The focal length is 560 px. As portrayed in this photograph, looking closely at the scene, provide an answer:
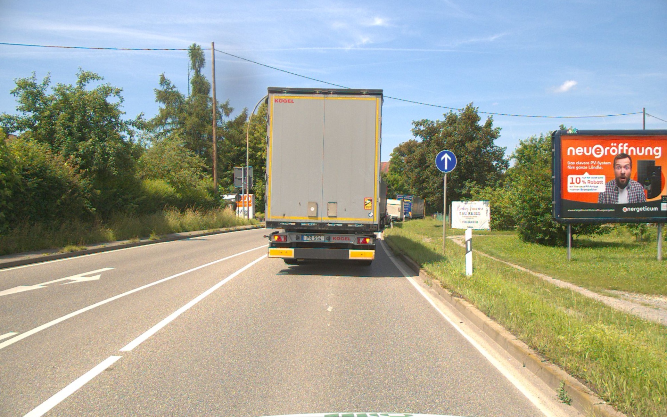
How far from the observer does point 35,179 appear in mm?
16745

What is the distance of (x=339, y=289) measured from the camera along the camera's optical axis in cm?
1039

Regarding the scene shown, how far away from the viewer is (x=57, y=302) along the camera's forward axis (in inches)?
346

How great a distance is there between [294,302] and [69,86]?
18520 millimetres

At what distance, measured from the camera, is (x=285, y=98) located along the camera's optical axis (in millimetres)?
12437

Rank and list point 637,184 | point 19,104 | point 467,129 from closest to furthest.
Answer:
point 637,184 → point 19,104 → point 467,129

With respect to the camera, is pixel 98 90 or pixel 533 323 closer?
pixel 533 323

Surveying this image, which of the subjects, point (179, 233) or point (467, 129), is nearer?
point (179, 233)

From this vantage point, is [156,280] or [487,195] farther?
[487,195]

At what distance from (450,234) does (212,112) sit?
950 inches

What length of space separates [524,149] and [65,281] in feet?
224

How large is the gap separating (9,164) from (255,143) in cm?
5174

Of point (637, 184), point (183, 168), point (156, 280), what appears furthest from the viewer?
point (183, 168)

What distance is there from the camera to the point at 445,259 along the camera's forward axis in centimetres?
1358

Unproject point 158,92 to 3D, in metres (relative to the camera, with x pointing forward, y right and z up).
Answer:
(46.05, -14.81, 8.79)

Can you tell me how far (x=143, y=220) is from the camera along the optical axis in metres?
25.0

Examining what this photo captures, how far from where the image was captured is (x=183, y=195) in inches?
1219

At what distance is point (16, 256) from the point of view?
47.8 feet

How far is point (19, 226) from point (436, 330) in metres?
14.1

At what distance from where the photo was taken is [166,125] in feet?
150

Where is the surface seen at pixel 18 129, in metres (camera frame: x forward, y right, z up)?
(21.45, -12.25, 2.75)

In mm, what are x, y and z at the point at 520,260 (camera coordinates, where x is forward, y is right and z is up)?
(18996, 6134, -1788)

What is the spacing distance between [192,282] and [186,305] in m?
2.61
